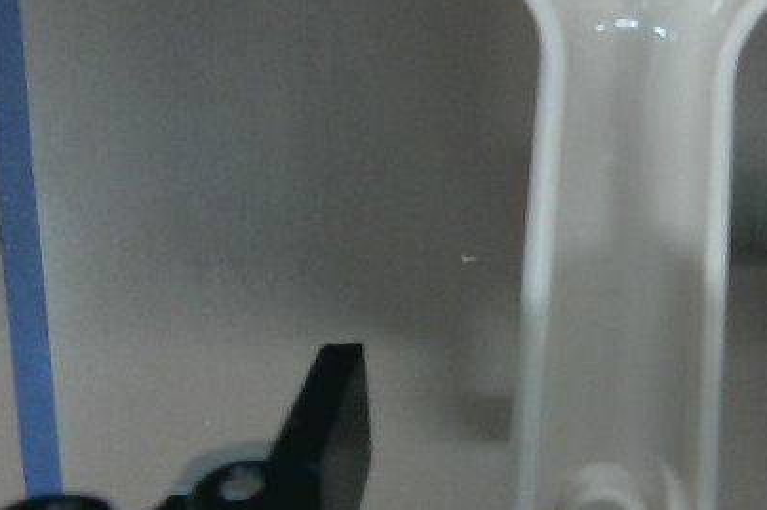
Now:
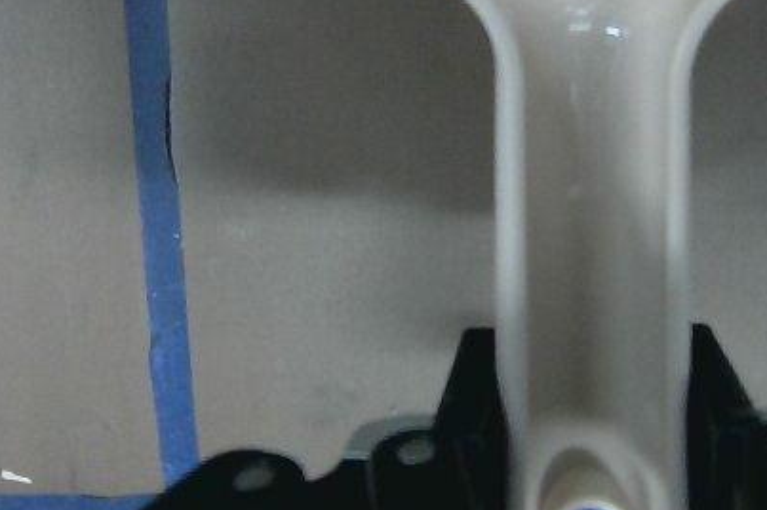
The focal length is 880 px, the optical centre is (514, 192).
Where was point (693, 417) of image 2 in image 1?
on the gripper
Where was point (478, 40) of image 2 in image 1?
out of view
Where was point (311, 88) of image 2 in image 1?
out of view
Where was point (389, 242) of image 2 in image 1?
out of view
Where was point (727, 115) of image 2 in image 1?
out of view
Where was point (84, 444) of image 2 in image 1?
out of view
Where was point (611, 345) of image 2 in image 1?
out of view
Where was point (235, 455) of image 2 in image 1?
on the gripper
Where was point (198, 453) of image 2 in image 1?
out of view
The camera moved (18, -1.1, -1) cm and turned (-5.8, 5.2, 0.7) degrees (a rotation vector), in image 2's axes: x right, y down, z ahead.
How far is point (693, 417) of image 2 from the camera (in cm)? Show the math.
In image 1: it moves with the camera, so can't triangulate
Depth by eye ≈ 13.2 cm
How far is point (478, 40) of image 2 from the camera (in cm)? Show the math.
In image 1: out of view, so can't triangulate
Depth by eye ≈ 21.4 cm
